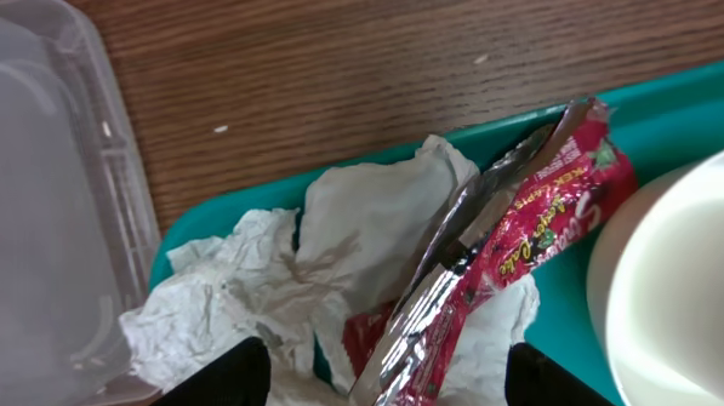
To be horizontally centred in the photo, the red snack wrapper located at x=509, y=253 would need to move left.
Left/right direction to push the teal tray located at x=679, y=109 to the crumpled white napkin located at x=352, y=230: left.
Considering only the image's vertical axis, the way the teal tray located at x=679, y=109 lies from the red snack wrapper located at x=509, y=253 is up.
The vertical direction in the picture that takes the crumpled white napkin located at x=352, y=230 to the teal tray located at x=679, y=109 is up.
